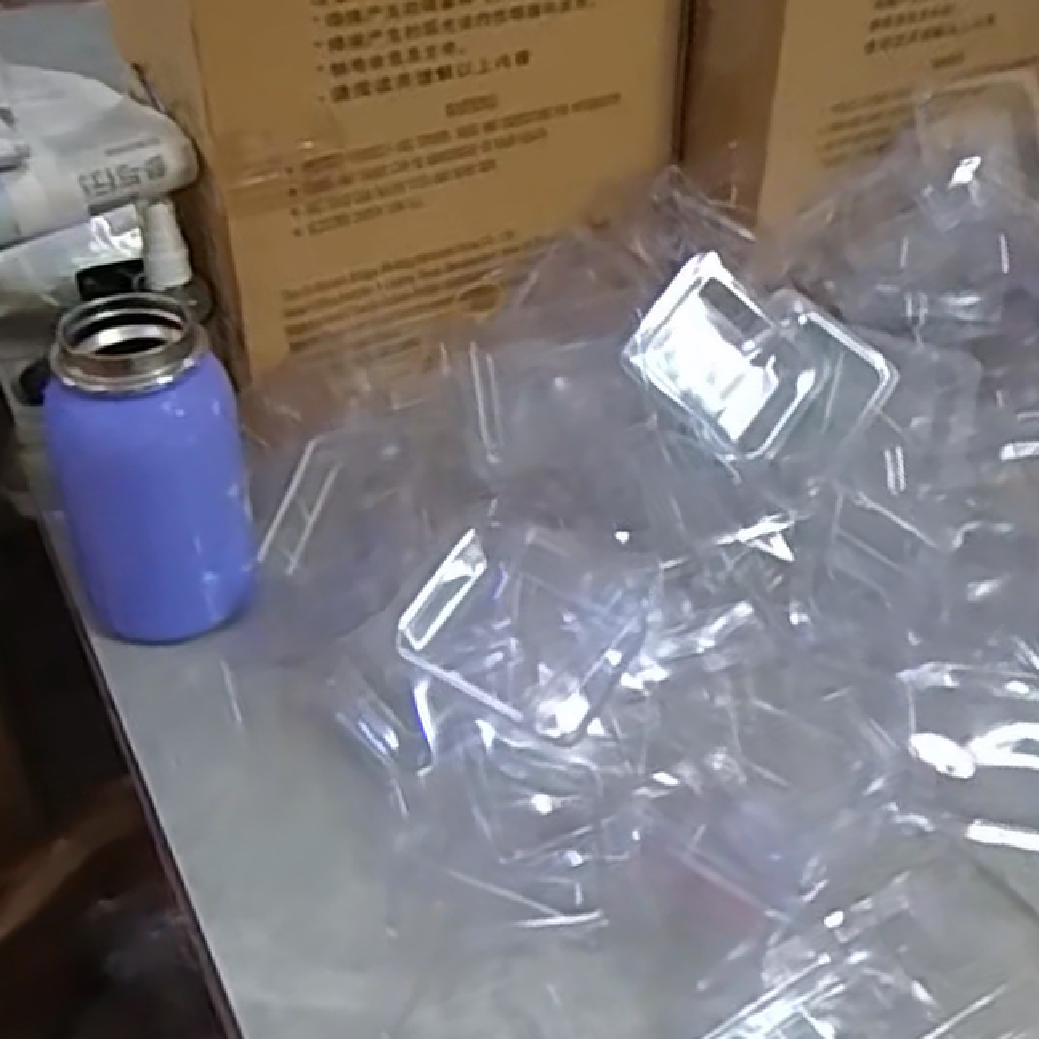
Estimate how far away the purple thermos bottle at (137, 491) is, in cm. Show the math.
Endpoints: (119, 295), (168, 645)
Real span ~ 15.2 cm
Span in the image = sqrt((168 - 119)**2 + (645 - 295)**2) = 353 px
Focal length ~ 1180 px
Distance from the camera = focal length * real span / span in the image = 1180 * 15.2 / 353 = 50.8 cm
